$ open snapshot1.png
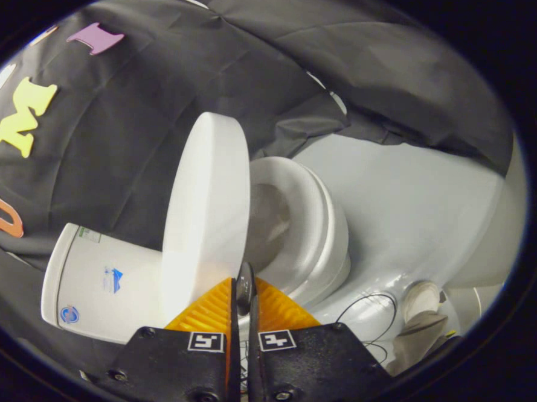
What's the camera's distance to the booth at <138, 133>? 62.8 cm
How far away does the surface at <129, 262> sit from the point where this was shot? 41.2 cm
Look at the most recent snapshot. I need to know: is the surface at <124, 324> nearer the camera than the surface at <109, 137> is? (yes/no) yes
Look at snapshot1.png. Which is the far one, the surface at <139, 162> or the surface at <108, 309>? the surface at <139, 162>
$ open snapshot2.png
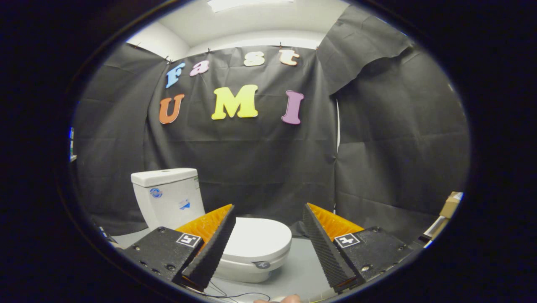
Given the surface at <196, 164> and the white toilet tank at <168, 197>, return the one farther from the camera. the surface at <196, 164>
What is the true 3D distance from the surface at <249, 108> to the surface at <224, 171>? 61.5 cm
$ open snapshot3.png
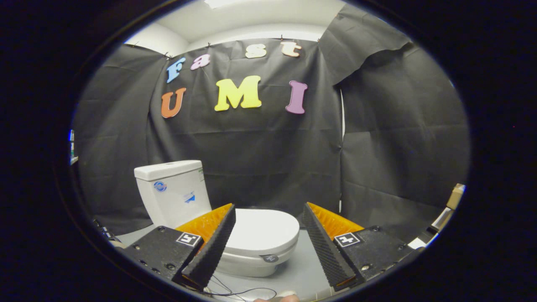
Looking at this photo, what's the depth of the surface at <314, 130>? 97.0 cm
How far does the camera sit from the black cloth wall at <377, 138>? 55.4 cm
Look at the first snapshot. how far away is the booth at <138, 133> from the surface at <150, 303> 72.6 cm
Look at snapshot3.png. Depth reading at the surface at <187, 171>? 58.4 cm
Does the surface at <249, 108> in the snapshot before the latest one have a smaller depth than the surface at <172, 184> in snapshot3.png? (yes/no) no
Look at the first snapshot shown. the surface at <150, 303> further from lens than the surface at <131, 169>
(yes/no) no
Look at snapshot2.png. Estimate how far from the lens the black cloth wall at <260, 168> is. 104.5 cm
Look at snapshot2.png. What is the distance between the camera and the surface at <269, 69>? 97.7 cm
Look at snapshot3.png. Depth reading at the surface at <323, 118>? 93.1 cm
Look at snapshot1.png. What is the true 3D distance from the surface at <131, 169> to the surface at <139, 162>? 5.6 cm
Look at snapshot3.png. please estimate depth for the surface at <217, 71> 91.8 cm
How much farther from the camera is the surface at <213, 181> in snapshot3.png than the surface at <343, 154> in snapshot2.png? 25.4 cm
